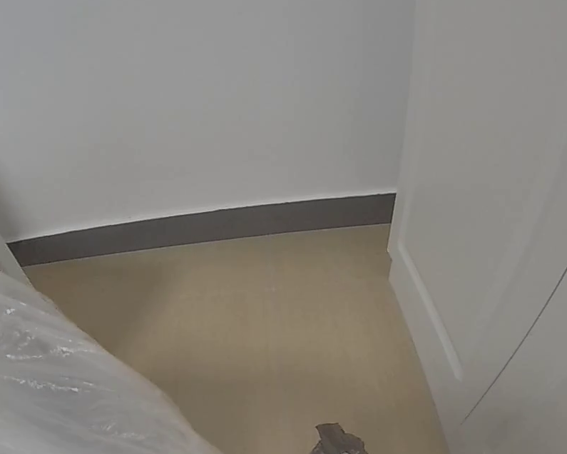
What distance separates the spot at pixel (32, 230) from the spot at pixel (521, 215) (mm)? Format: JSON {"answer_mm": 1055}
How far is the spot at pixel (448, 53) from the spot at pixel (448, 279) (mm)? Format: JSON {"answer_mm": 298}
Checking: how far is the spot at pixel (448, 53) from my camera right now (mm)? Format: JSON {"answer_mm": 442}
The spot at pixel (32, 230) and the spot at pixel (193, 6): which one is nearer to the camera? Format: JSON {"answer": "spot at pixel (193, 6)"}
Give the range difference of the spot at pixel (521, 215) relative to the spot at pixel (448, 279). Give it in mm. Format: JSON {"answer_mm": -165}
